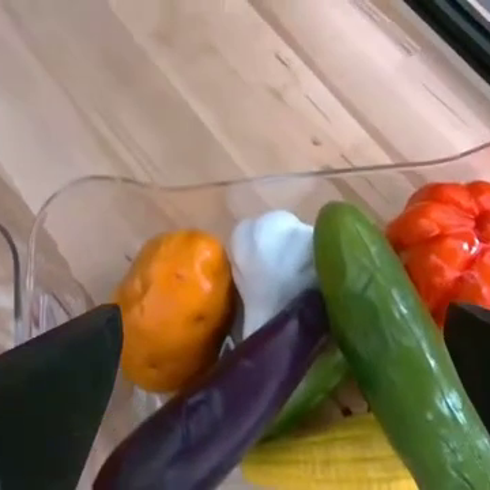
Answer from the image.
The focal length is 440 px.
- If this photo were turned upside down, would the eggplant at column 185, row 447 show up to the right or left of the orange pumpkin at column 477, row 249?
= right
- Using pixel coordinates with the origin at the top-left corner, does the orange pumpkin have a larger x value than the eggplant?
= yes
